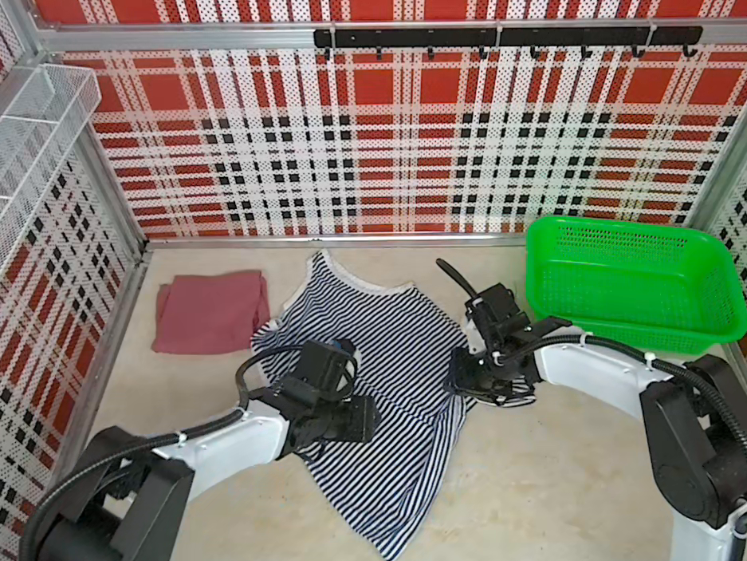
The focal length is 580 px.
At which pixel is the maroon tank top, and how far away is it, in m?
(229, 311), 1.091 m
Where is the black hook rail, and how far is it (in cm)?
(638, 37), 90.7 cm
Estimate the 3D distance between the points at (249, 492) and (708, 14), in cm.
102.8
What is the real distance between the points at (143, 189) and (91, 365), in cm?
35.9
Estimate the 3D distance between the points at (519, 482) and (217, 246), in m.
0.781
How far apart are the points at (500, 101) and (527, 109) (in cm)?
5.4
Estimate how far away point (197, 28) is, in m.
0.920
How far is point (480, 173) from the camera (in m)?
1.178
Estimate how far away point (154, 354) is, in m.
1.037
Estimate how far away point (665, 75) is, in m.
0.992
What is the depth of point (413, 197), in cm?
122.8
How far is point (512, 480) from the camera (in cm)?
90.8
